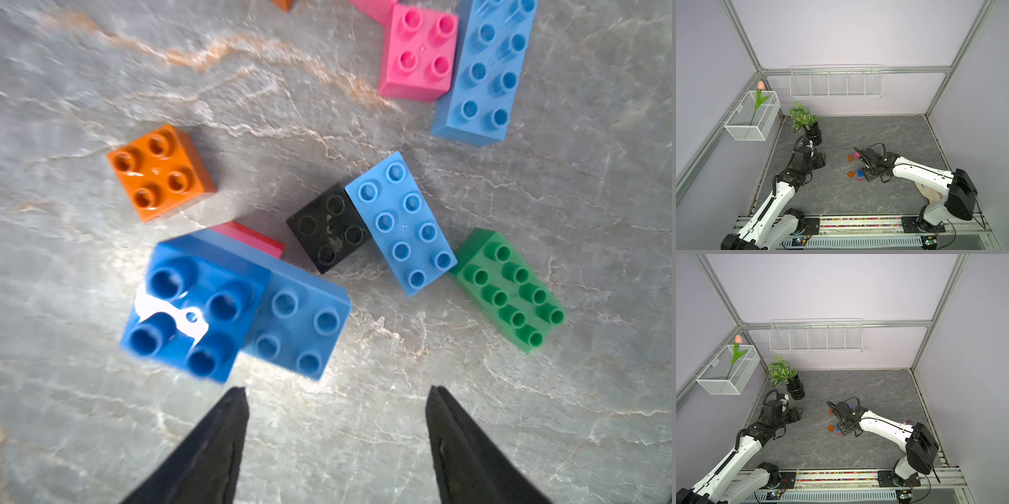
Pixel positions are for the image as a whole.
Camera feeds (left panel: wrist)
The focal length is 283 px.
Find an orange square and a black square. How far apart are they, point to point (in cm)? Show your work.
Orange square: pixel (161, 173), depth ≈ 12.9 cm
Black square: pixel (329, 227), depth ≈ 13.9 cm
Difference across the image ≈ 8.0 cm
Depth difference = 13.9 − 12.9 = 1.0 cm
Total distance = √(difference across the image² + depth difference²) = √(8.0² + 1.0²) = 8.1 cm
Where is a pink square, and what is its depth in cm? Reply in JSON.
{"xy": [418, 53], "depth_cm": 13.4}
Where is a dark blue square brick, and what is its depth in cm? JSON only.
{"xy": [190, 313], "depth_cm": 8.4}
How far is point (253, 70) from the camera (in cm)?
14.5
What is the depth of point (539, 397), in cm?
18.9
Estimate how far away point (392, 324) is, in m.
0.171
